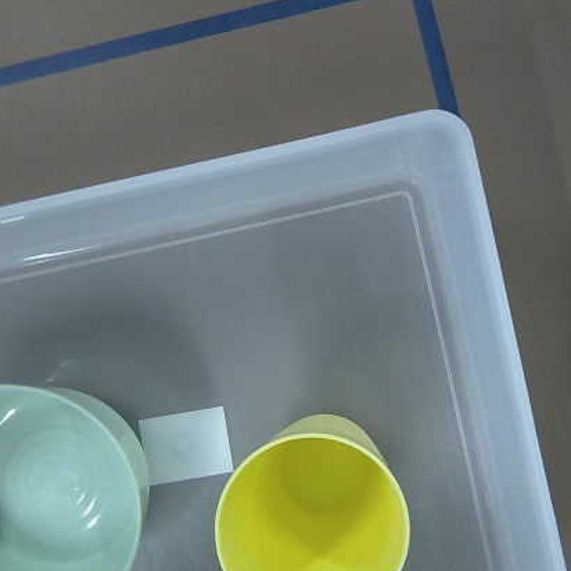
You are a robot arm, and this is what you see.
the pale mint-green round plastic bowl observed depth = 0.333 m
the small white label observed depth = 0.339 m
true width of the small white label = 0.043 m
